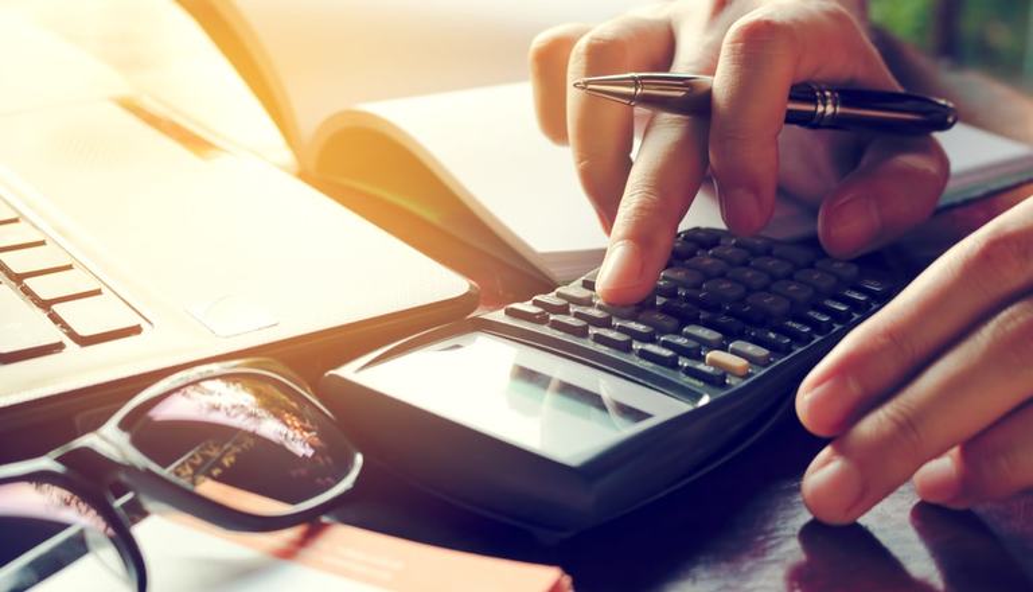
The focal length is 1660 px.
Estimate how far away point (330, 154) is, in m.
0.575
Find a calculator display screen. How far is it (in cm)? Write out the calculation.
Pixel: (521, 393)
Edge pixels: (365, 369), (682, 409)
Size in pixels = sqrt((682 - 365)^2 + (409 - 369)^2) = 320 px
Actual size: about 7.0 cm
Distance = focal length * actual size / size in pixels = 1660 * 7.0 / 320 = 36.3 cm
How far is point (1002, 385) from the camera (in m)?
0.348
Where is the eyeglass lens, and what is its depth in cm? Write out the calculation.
Pixel: (246, 441)
Edge pixels: (131, 425), (354, 463)
Size in pixels = sqrt((354 - 131)^2 + (463 - 425)^2) = 226 px
Actual size: about 4.8 cm
Distance = focal length * actual size / size in pixels = 1660 * 4.8 / 226 = 35.3 cm
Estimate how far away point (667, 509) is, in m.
0.350
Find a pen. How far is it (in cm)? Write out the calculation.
Pixel: (798, 108)
Edge pixels: (575, 84), (957, 119)
Size in pixels = sqrt((957 - 575)^2 + (119 - 84)^2) = 384 px
Actual size: about 11.1 cm
Distance = focal length * actual size / size in pixels = 1660 * 11.1 / 384 = 48.0 cm
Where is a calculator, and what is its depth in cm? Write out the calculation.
Pixel: (607, 382)
Edge pixels: (365, 451), (901, 281)
Size in pixels = sqrt((901 - 365)^2 + (451 - 281)^2) = 562 px
Actual size: about 12.5 cm
Distance = focal length * actual size / size in pixels = 1660 * 12.5 / 562 = 36.9 cm
